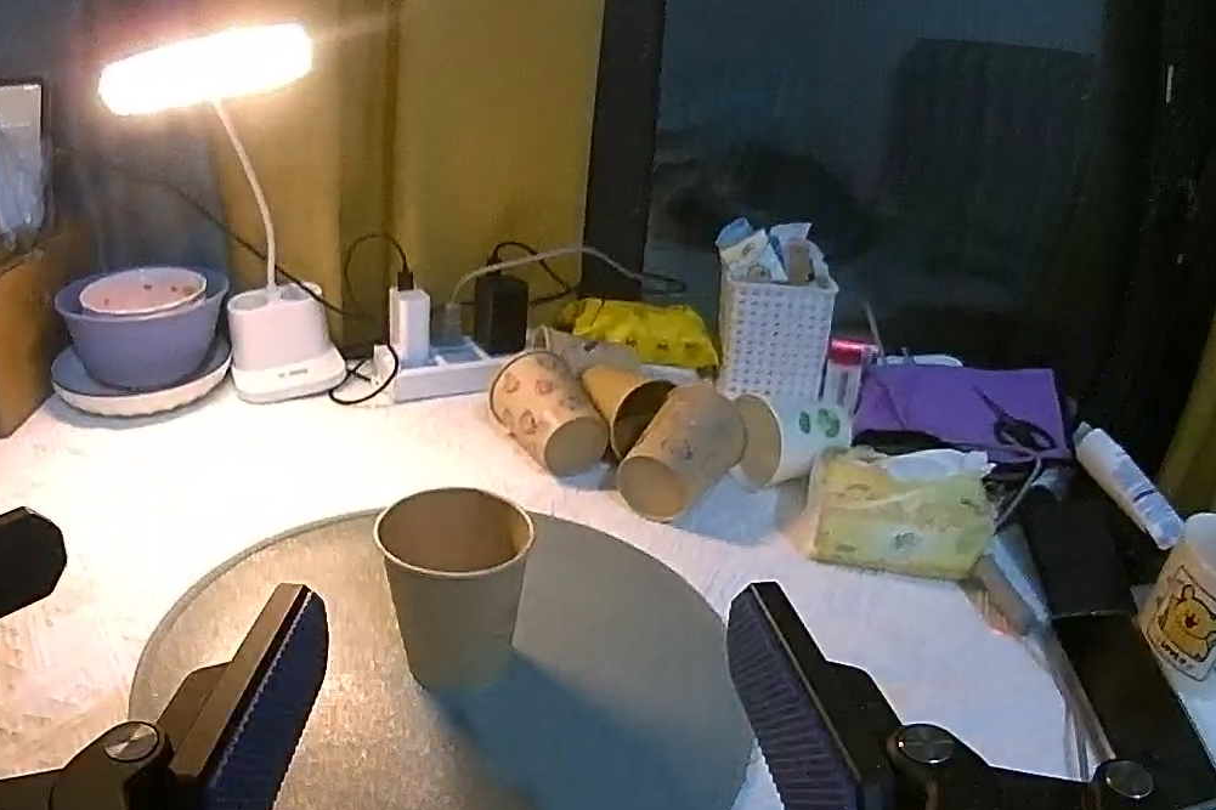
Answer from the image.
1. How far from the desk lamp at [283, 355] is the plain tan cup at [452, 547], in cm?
37.2 centimeters.
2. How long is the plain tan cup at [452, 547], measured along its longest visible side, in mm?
97 millimeters.
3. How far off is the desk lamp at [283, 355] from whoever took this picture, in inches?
26.3 inches.
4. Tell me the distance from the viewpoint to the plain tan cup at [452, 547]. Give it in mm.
368 millimeters.
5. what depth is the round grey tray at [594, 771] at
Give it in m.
0.305 meters.
